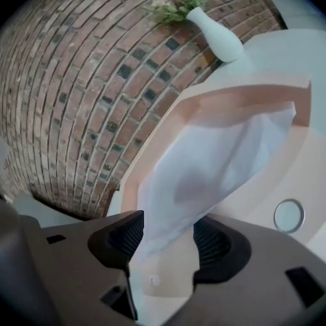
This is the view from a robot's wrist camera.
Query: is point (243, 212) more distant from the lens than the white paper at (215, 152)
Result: no
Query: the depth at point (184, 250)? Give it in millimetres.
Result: Maybe 97 millimetres.
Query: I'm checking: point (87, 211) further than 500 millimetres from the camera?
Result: yes
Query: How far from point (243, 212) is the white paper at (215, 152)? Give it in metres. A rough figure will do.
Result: Roughly 0.09 metres in a straight line.
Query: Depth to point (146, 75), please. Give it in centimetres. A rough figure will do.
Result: Its depth is about 27 centimetres.
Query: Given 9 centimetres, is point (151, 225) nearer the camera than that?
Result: no
